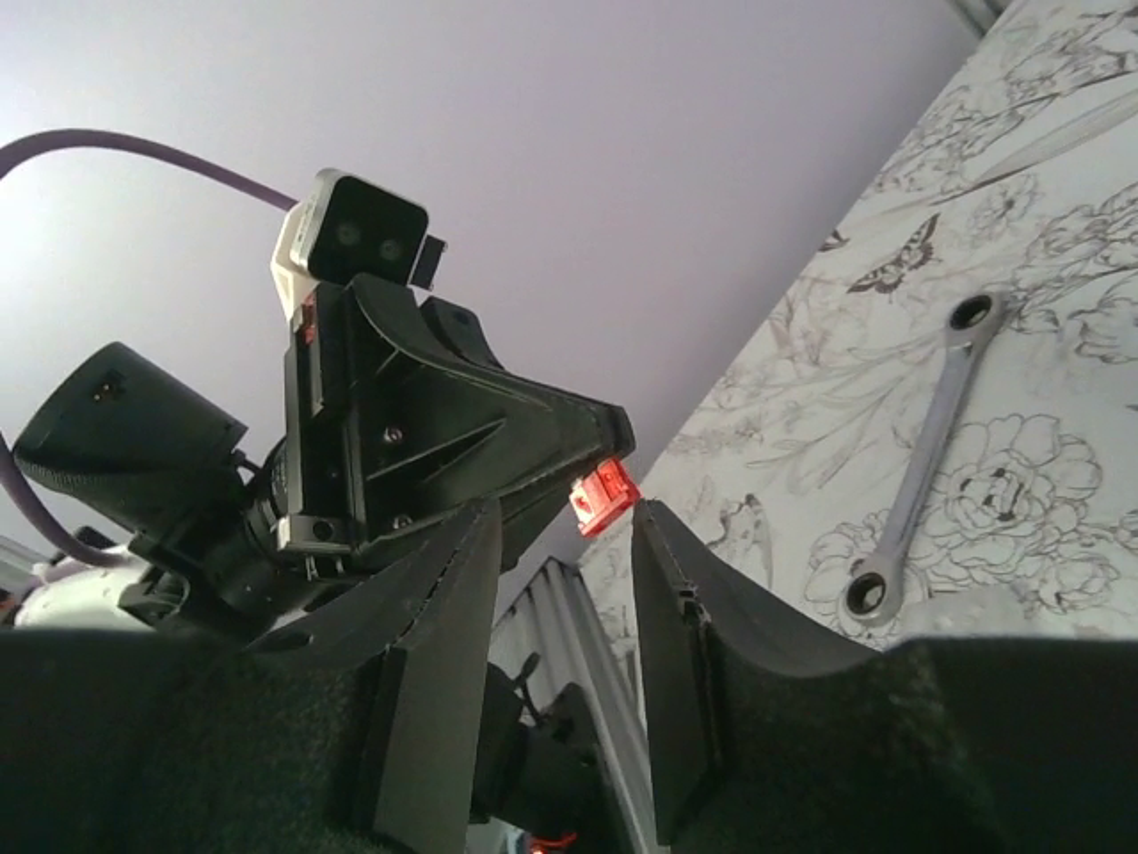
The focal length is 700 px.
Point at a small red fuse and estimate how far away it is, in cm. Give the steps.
Location: (607, 493)
Endpoints: (585, 478), (617, 519)
Apparent size = √((617 - 585)² + (519 - 478)²) = 52 px
Actual size ≈ 1.3 cm
Distance from the camera = focal length × actual size / apparent size = 700 × 1.3 / 52 = 17.5 cm
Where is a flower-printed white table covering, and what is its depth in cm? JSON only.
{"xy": [1009, 194], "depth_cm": 50.4}
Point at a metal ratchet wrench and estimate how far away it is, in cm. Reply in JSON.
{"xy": [875, 591], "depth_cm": 40.2}
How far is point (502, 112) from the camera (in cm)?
64.4
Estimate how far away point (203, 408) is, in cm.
26.7
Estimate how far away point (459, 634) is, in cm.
9.4
